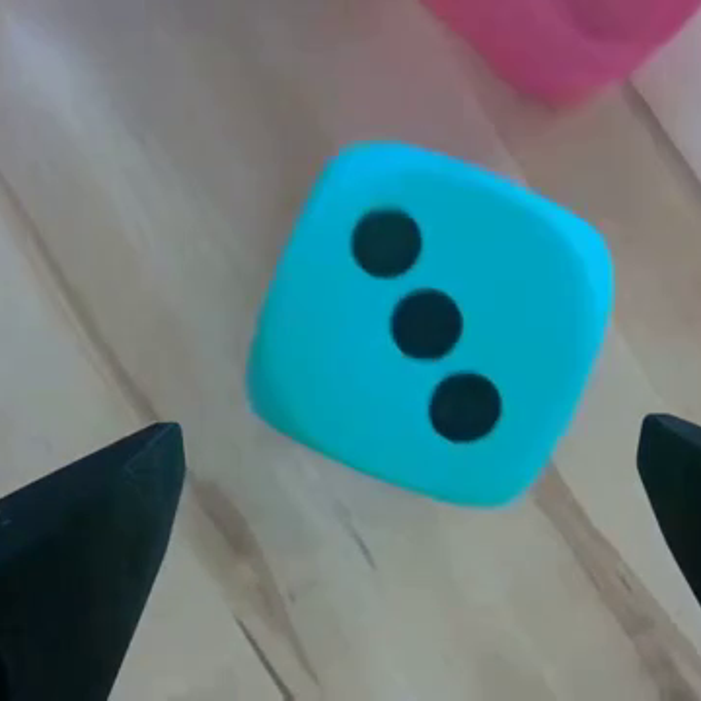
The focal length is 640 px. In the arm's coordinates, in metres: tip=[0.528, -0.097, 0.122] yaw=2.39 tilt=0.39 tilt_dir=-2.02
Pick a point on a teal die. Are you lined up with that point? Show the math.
Teal die: at (427, 351)
Spot straight below the gripper: (431, 425)
Offset right in the image ≈ -0.002 m
Offset up in the image ≈ 0.018 m
Image right, in the arm's axes = (cos(yaw), sin(yaw)) = (cos(2.39), sin(2.39)) = (-0.731, 0.683)
Image up, in the arm's axes = (-sin(yaw), cos(yaw)) = (-0.683, -0.731)
Move = offset right × image right + offset up × image up = -0.002 × (-0.731, 0.683) + 0.018 × (-0.683, -0.731) = (-0.011, -0.015) m
New position = tip + move = (0.528, -0.097) + (-0.011, -0.015) = (0.517, -0.112) m
Distance to move = √((-0.011)² + (-0.015)²) = 0.019 m
Lined up (within 0.02 m)? 0.019 < 0.02, so yes
